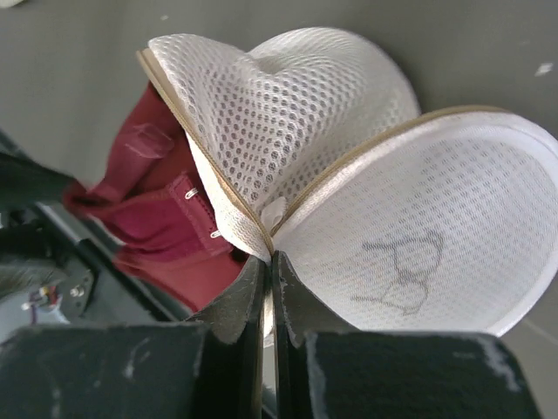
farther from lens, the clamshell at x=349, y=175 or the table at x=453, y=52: The table
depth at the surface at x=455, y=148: 14.6 centimeters
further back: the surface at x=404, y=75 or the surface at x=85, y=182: The surface at x=85, y=182
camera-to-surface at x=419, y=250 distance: 16.7 centimeters
